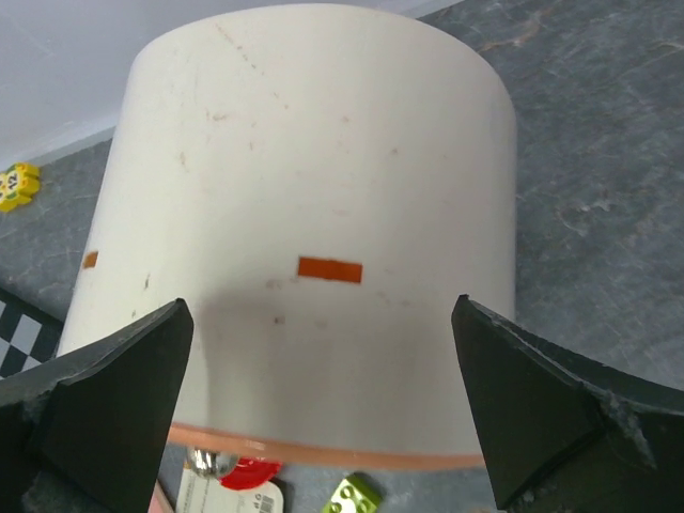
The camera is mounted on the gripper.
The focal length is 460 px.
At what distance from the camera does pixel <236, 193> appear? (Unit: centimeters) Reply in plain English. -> The photo places pixel <236, 193> at a depth of 16.6 centimetres.
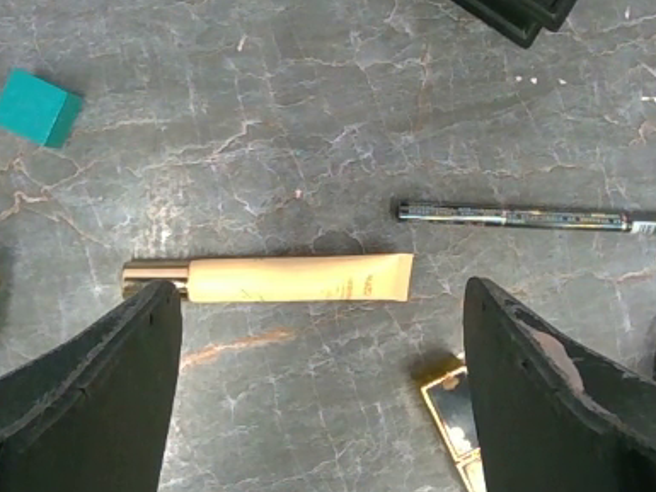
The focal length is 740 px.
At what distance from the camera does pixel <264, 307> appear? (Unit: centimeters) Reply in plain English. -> The photo places pixel <264, 307> at a depth of 33.8 centimetres.
